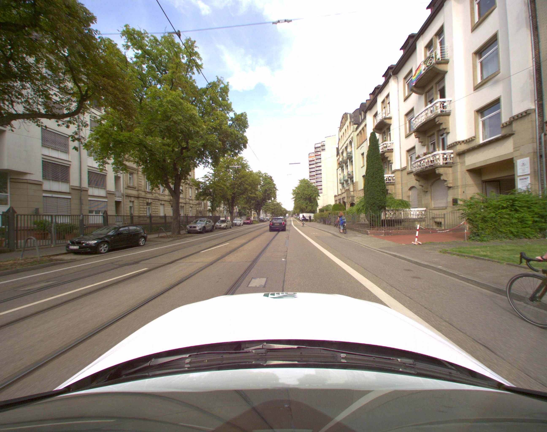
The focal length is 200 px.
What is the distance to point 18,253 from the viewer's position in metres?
10.2

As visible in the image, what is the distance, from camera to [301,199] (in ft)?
219

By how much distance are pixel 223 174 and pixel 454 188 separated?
95.6ft

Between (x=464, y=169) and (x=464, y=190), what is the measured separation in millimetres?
1282

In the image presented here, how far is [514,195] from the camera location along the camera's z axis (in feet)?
28.3

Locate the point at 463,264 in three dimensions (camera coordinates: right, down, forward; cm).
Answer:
(506, 134, 556)

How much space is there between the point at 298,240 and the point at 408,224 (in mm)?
10293

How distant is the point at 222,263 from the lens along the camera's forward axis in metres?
6.77

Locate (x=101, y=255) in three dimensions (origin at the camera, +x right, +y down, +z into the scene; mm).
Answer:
(-8678, 2001, 10083)

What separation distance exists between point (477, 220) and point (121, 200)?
3216 centimetres

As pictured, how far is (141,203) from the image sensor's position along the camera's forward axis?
92.1ft

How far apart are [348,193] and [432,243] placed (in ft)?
84.8

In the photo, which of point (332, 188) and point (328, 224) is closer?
point (328, 224)

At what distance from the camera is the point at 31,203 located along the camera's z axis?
1630cm

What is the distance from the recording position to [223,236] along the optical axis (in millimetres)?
16745

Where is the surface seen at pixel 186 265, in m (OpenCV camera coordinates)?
(-2.98, 1.63, 6.69)

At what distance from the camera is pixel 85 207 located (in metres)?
20.7

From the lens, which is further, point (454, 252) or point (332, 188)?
point (332, 188)

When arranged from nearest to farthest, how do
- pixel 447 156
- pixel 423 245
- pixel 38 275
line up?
pixel 38 275, pixel 423 245, pixel 447 156

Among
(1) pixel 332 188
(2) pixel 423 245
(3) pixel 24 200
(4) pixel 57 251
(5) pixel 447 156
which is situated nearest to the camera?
(2) pixel 423 245

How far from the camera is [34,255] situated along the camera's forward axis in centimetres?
974

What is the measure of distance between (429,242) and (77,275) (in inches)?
524

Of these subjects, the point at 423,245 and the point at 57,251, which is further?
the point at 57,251
